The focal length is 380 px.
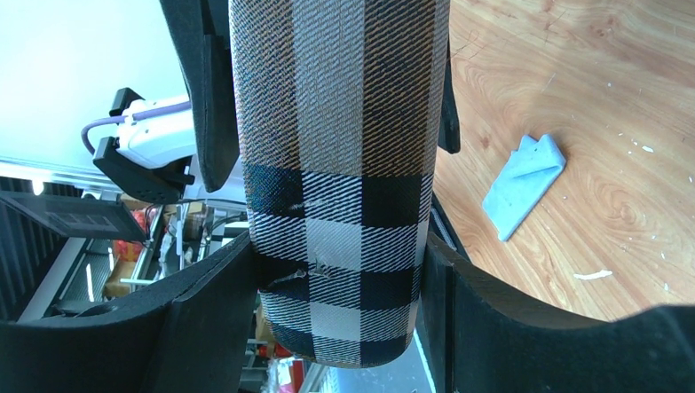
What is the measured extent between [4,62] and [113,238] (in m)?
0.422

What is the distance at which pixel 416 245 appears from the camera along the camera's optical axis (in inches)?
4.75

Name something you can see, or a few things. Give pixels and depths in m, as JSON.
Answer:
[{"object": "case", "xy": [338, 137], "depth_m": 0.105}]

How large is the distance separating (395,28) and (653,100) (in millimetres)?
287

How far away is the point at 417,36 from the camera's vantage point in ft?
0.310

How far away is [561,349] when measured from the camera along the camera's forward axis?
0.047 m

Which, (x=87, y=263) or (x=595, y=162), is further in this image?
(x=87, y=263)

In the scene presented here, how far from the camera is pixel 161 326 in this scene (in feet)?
0.229

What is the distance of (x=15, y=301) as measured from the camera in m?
3.743

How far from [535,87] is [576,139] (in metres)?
0.087

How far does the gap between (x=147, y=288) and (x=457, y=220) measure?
451 mm

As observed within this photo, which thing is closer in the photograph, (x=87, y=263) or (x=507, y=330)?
(x=507, y=330)

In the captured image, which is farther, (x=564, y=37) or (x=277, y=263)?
(x=564, y=37)

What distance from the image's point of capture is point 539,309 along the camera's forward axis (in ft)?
0.237

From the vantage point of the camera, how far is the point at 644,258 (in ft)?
0.881

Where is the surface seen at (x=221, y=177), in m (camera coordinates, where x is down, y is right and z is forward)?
(-0.007, -0.049, 0.150)

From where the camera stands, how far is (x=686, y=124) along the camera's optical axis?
0.836 ft

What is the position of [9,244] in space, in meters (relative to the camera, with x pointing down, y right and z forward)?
(0.438, -3.093, 3.527)
